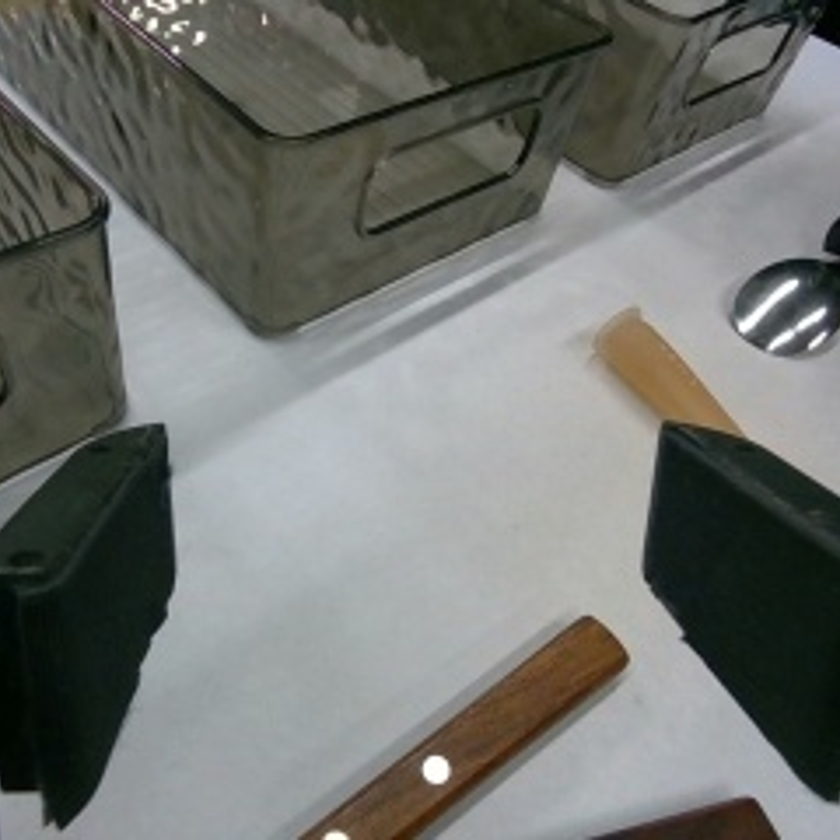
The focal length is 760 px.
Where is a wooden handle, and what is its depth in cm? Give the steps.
Pixel: (495, 726)
Opposite edges: (449, 723), (488, 772)
Apparent size = √((488 - 449)² + (772 - 723)²) = 63 px
Actual size ≈ 1.4 cm
Depth = focal length · actual size / apparent size = 760 · 1.4 / 63 = 16.9 cm
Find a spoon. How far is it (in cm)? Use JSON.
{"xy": [792, 299], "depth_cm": 29.8}
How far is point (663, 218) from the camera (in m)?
0.339
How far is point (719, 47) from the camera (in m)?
0.336
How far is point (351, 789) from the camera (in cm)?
17.5
